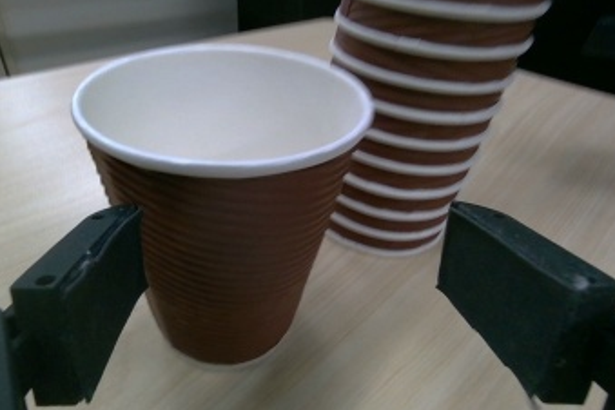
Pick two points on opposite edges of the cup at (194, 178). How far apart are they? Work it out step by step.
True size ≈ 10.7 cm
Opposite edges: (148, 298), (246, 46)
Size in the image = √((246 - 148)² + (298 - 46)²) = 270 px
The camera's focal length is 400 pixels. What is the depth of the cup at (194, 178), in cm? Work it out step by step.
Distance = focal length · true size / size in the image = 400 · 10.7 / 270 = 15.9 cm
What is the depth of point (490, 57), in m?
0.156
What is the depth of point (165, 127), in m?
0.161
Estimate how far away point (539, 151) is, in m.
0.334
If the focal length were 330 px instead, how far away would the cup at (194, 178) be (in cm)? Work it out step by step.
Distance = focal length · true size / size in the image = 330 · 10.7 / 270 = 13.1 cm
